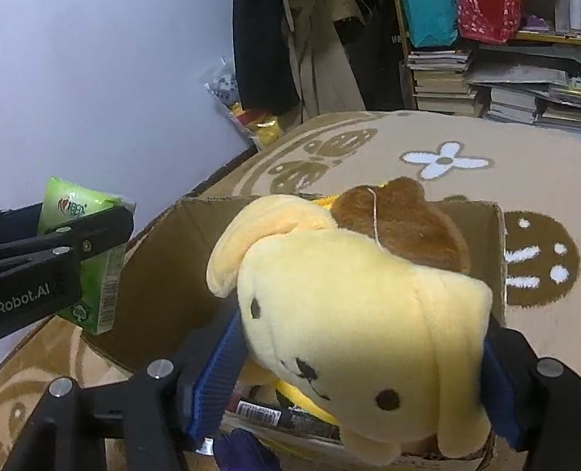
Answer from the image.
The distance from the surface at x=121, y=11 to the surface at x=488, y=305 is 122 cm.
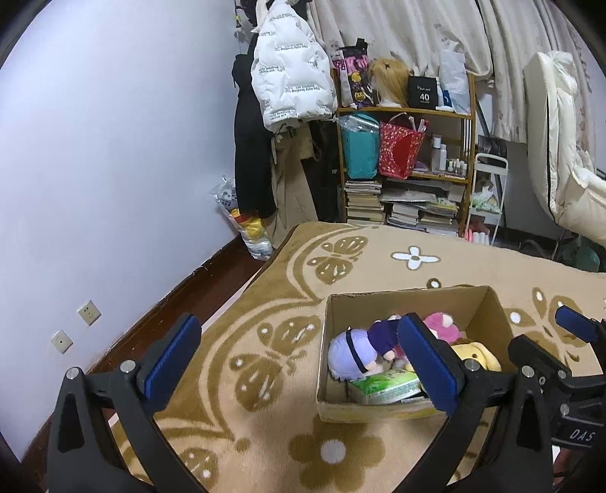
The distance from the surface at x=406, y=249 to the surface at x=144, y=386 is 56 cm.
